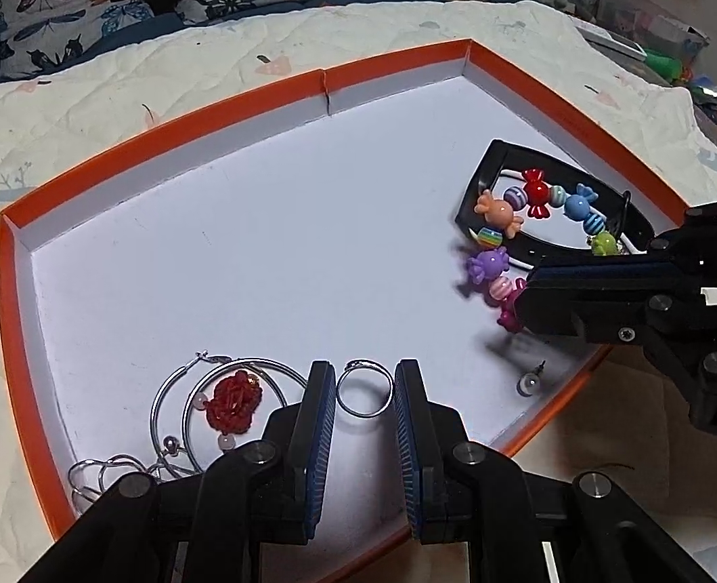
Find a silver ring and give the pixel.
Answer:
(365, 388)

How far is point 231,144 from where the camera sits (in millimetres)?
196

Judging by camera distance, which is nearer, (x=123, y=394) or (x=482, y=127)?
(x=123, y=394)

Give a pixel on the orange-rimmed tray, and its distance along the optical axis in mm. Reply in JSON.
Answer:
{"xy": [164, 132], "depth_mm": 170}

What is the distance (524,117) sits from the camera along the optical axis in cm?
23.5

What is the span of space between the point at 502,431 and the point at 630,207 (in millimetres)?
131

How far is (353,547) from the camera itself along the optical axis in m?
0.114

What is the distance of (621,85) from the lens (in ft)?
1.007

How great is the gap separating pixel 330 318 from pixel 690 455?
169 millimetres

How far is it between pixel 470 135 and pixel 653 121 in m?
0.206

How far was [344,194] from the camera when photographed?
0.189 metres

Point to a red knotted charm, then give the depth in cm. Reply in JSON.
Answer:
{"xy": [233, 401], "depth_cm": 13.2}

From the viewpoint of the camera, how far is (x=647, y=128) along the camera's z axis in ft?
0.867

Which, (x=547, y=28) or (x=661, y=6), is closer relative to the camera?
(x=547, y=28)

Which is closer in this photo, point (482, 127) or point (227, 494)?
point (227, 494)

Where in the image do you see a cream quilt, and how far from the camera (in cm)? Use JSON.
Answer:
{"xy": [62, 118], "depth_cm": 21.1}

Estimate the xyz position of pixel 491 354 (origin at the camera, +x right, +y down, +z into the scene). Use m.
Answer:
(0.050, 0.025, 0.152)

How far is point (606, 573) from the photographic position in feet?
0.151

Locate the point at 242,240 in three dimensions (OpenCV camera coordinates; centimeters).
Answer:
(-5.0, -2.1, 17.2)

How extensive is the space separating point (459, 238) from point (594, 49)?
0.379 m

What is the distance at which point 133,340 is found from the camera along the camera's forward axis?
0.472 ft
